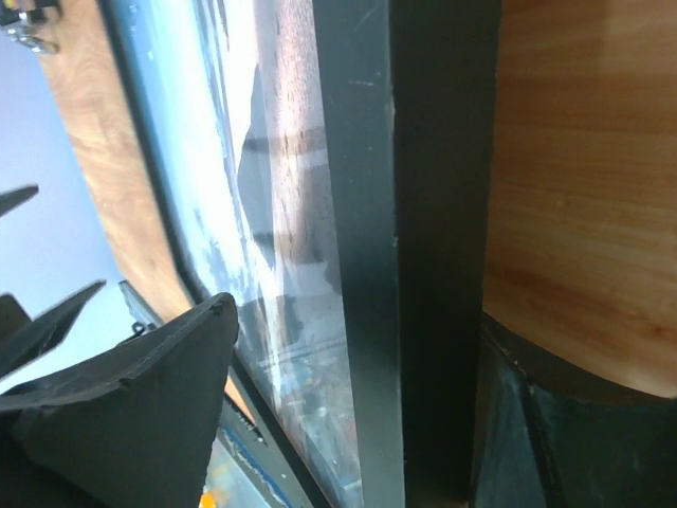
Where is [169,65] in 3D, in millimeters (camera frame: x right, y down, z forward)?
(-102, -115, 277)

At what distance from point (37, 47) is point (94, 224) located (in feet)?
1.225

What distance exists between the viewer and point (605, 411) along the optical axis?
0.161 ft

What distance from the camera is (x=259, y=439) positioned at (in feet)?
1.510

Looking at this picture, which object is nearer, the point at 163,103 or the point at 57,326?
the point at 163,103

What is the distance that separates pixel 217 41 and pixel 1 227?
78.8 centimetres

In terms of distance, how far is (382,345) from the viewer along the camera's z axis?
0.104 meters

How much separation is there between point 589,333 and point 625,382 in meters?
0.015

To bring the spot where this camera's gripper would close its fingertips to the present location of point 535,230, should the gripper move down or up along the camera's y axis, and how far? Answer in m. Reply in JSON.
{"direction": "up", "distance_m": 0.024}

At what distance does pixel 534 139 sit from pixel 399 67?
54 millimetres

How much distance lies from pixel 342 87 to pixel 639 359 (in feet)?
0.322

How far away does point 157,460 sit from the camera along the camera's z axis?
9.3cm

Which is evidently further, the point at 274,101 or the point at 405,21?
the point at 274,101

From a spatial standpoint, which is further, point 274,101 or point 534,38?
point 274,101

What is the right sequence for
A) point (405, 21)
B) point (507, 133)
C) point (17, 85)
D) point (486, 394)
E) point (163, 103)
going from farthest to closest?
point (17, 85), point (163, 103), point (507, 133), point (486, 394), point (405, 21)

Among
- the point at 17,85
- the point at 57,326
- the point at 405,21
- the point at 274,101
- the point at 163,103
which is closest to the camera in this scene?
the point at 405,21

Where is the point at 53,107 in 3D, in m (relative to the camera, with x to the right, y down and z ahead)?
(-0.492, -0.254, 0.792)

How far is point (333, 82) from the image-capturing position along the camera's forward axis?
9.1 cm

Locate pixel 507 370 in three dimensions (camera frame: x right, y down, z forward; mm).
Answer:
(31, 22, 83)

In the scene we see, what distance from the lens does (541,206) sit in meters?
0.118

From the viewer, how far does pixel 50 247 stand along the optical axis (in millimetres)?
846

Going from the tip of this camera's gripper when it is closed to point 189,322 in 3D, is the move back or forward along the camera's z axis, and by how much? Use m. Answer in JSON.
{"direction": "back", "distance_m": 0.033}

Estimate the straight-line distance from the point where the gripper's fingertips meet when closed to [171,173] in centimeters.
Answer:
25.1

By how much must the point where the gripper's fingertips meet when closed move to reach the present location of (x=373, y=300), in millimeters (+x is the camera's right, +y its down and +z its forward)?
(9, -7, -48)

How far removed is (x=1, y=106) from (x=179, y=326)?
2.835 feet

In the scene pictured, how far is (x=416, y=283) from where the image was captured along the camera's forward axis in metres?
0.092

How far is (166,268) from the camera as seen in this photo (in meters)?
0.523
